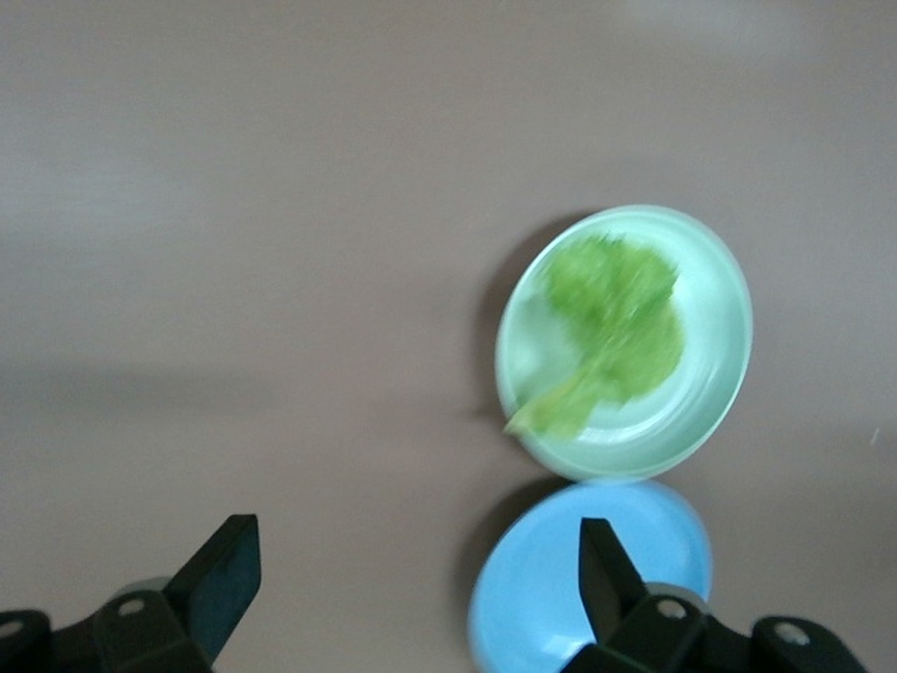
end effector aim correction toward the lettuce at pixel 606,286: 12 centimetres right and 8 centimetres up
